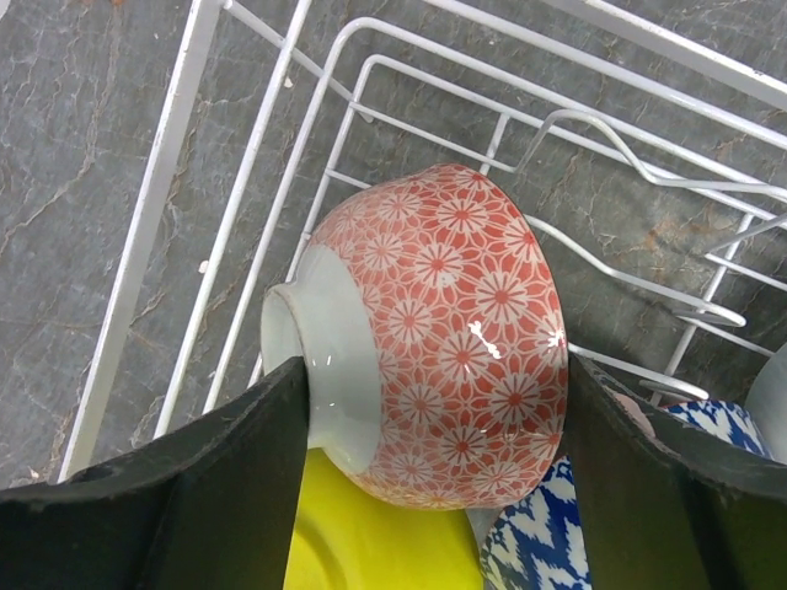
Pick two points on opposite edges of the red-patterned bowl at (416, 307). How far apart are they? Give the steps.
True size ~ 9.4 cm
Opposite edges: (364, 191), (468, 505)
Size in the image = sqrt((468 - 364)**2 + (505 - 191)**2) = 331 px
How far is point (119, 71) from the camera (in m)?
0.25
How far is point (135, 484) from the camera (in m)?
0.06
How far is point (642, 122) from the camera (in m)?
0.24
